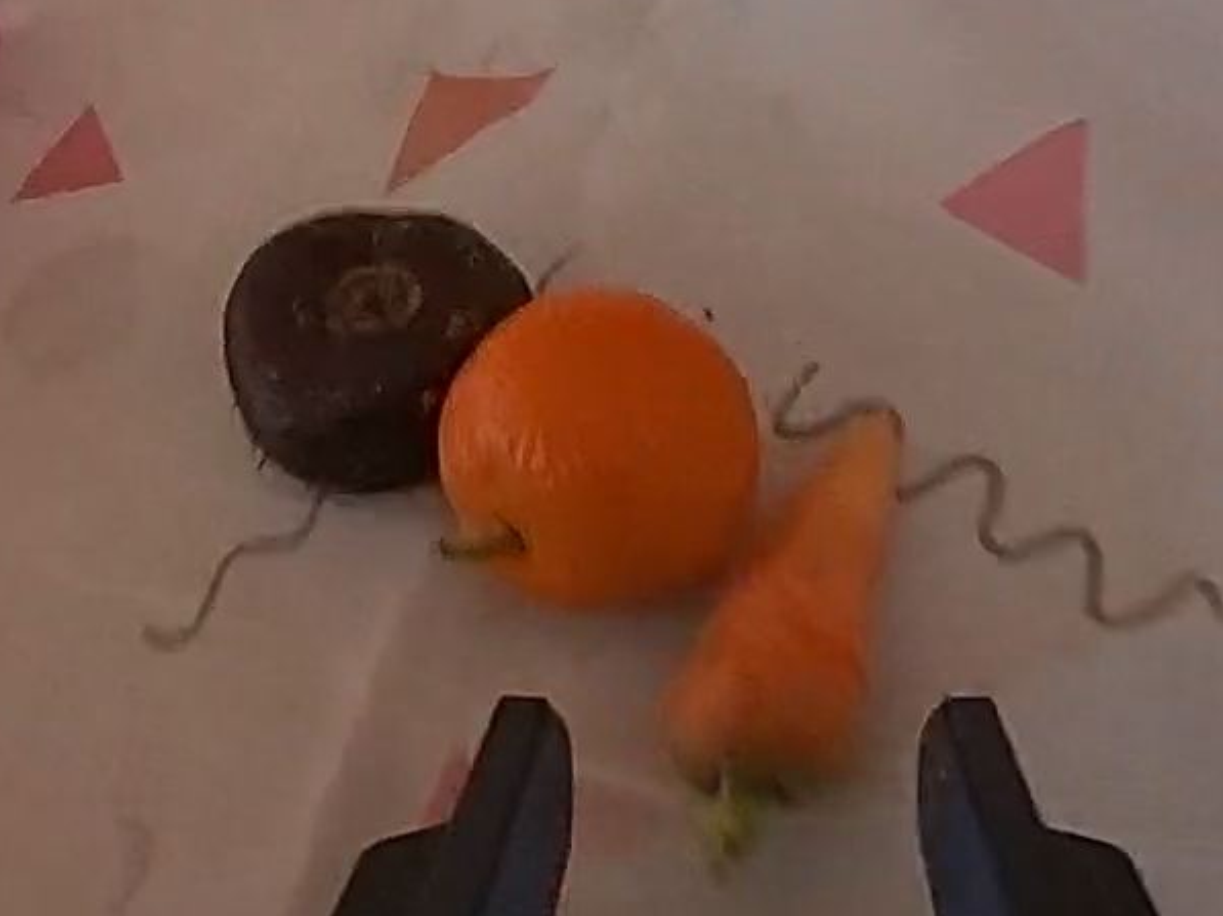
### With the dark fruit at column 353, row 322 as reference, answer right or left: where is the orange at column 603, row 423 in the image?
right

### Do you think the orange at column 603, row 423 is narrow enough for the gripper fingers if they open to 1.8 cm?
no

